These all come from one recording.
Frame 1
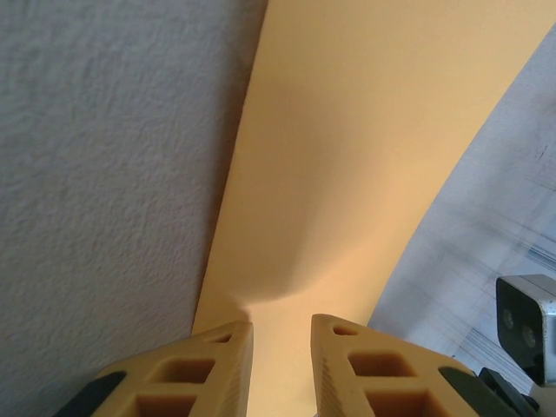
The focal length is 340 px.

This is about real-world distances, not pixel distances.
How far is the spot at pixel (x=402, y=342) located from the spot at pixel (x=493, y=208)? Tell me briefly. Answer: 18.4 centimeters
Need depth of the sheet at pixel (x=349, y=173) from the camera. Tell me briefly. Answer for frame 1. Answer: Around 8.7 centimeters.
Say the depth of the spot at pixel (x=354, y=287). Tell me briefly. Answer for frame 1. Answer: Close to 13.3 centimeters.
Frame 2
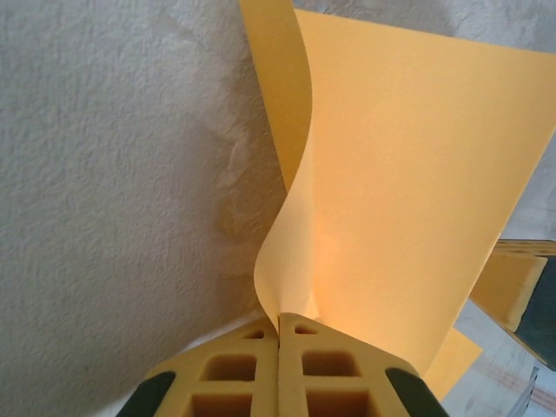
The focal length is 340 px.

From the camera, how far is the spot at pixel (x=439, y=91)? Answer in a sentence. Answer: It's about 10.9 centimeters away.
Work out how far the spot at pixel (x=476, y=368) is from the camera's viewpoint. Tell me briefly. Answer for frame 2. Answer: 30.9 centimeters from the camera.
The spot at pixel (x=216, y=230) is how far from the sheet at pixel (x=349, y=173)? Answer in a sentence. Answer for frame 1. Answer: It comes to 3.9 centimeters.
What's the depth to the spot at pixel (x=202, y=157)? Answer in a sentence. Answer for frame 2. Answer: I'd say 8.2 centimeters.
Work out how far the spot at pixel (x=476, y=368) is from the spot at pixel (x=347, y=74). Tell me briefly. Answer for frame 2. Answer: About 32.7 centimeters apart.
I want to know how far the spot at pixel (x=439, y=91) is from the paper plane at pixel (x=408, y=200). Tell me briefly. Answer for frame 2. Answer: Looks like 3.7 centimeters.
